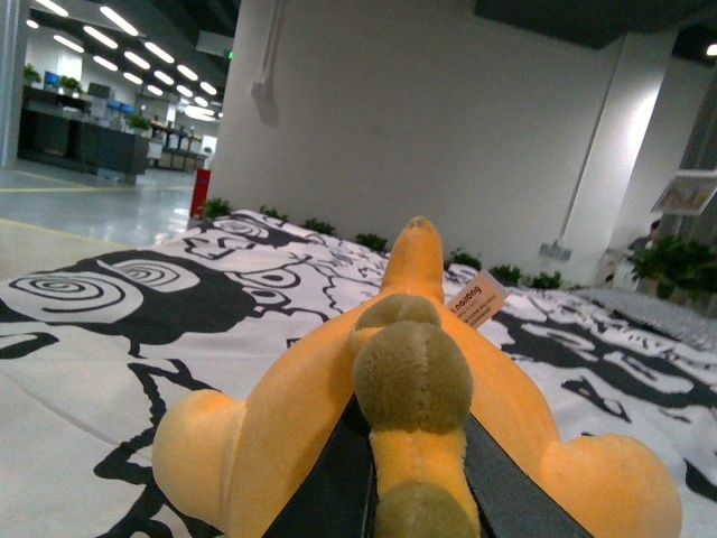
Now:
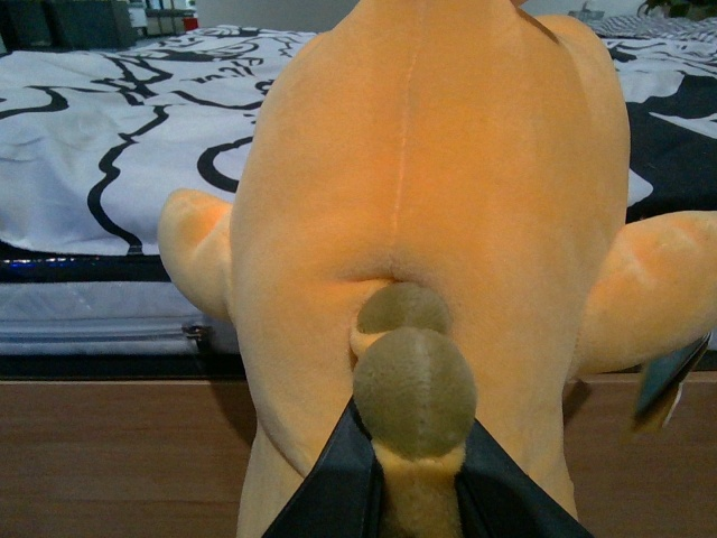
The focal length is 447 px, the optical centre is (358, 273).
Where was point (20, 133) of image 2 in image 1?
out of view
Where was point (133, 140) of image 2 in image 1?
out of view
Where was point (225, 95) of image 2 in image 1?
hidden
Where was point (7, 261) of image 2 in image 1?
out of view
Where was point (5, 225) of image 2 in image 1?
out of view
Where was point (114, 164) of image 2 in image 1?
out of view
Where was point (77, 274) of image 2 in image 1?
out of view
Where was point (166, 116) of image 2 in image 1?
out of view
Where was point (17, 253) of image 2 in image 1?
out of view
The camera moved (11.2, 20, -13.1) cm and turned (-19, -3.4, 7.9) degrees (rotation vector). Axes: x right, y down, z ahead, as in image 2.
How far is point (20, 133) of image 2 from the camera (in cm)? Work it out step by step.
Same point in image 1: out of view, so can't triangulate
Depth by eye: about 24.0 cm
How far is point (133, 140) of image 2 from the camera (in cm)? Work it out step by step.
Same point in image 1: out of view, so can't triangulate
Depth by eye: about 27.4 cm
